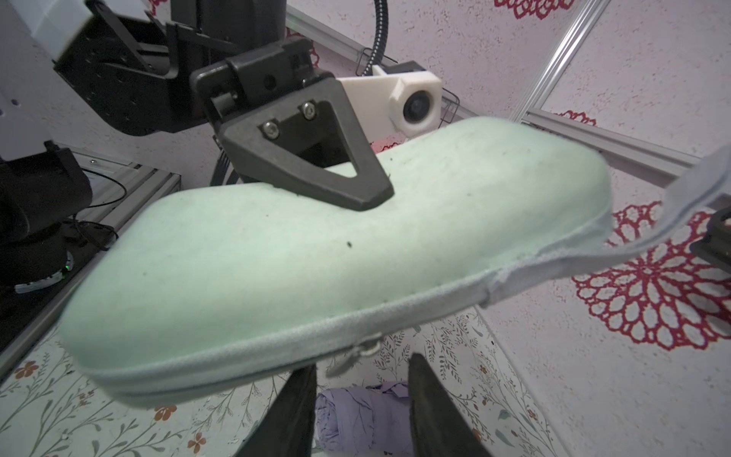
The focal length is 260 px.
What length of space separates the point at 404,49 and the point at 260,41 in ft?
1.504

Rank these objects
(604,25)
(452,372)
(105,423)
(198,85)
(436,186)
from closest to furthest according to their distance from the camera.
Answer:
(436,186) < (198,85) < (105,423) < (452,372) < (604,25)

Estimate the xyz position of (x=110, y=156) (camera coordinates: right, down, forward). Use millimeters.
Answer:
(-535, -133, 542)

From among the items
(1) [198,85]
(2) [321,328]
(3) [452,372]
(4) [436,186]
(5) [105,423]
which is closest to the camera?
(2) [321,328]

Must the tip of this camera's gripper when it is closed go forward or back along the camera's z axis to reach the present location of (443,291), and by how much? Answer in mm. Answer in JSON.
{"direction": "back", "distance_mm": 17}

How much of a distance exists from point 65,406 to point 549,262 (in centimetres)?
39.7

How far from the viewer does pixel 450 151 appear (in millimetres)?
110

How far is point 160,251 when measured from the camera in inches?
3.37

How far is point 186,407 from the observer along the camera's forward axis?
27.0 cm

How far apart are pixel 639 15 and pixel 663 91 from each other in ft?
0.537

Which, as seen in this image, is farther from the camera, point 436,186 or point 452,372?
point 452,372

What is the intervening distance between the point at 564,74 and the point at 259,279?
30.84 inches

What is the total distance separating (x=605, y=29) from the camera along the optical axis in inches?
20.56

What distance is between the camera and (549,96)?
1.996 ft

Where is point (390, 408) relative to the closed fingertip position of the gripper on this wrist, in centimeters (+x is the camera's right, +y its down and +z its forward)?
(3.3, 15.6, 21.2)

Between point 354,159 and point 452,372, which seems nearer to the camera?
point 354,159

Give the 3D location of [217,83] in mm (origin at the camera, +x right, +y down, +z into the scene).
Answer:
(-71, -64, 125)

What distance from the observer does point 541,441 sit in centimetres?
40.8

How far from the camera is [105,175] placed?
0.491m

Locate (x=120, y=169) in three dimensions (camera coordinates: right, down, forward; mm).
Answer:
(-494, -103, 520)

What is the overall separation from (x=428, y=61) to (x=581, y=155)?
0.567 m

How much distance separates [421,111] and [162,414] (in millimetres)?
360

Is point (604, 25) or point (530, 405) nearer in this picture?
point (530, 405)

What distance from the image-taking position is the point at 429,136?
125 mm

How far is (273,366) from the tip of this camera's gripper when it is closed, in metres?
0.035

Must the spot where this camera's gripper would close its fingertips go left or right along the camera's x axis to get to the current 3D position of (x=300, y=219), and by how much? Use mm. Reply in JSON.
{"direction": "left", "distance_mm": 24}

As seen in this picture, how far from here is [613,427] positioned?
401 mm
